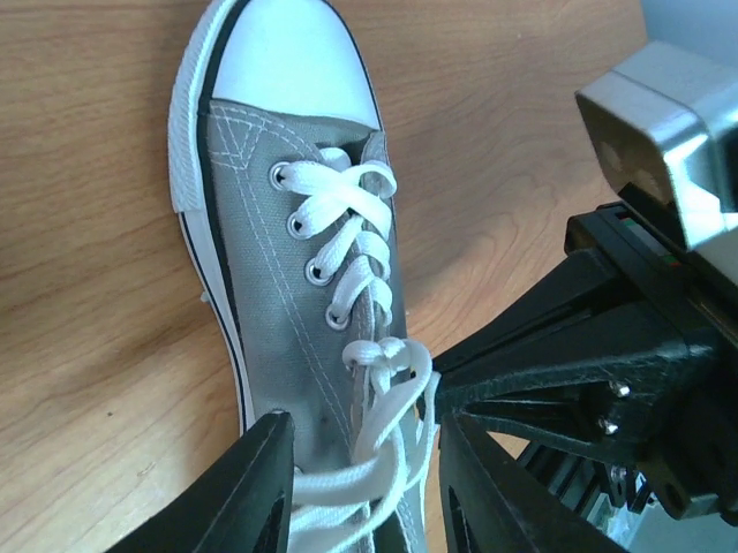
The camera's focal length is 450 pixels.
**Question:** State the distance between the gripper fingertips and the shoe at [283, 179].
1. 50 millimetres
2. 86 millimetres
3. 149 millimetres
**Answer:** 2

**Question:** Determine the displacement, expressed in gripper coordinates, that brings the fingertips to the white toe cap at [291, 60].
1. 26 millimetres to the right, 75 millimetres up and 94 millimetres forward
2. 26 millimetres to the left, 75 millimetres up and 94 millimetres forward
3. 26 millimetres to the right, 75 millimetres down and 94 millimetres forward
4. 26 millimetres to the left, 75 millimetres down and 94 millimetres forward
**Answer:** 2

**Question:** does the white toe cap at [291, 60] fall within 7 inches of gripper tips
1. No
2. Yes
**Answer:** 2

